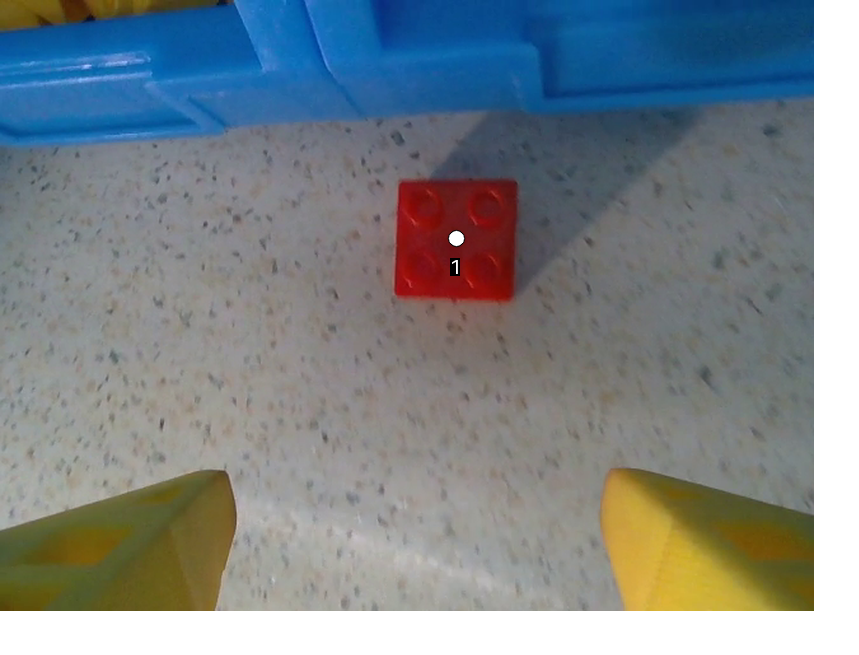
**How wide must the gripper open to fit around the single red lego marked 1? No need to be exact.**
3 centimeters

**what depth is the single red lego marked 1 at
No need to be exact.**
13 centimeters

